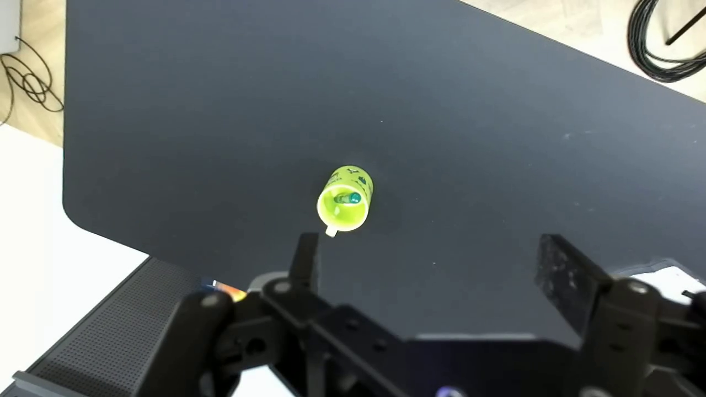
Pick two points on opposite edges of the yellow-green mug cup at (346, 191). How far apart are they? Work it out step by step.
Real size ~ 12.4 cm
Edges: (337, 231), (352, 165)
Apparent size = sqrt((352 - 337)**2 + (231 - 165)**2) = 68 px
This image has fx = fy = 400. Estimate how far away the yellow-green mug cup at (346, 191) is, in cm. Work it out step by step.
Distance = focal length * real size / apparent size = 400 * 12.4 / 68 = 72.9 cm
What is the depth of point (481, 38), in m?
0.626
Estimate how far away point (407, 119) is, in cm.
69.6
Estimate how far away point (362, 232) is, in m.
0.806
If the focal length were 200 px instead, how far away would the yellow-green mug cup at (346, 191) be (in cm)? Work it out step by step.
Distance = focal length * real size / apparent size = 200 * 12.4 / 68 = 36.5 cm
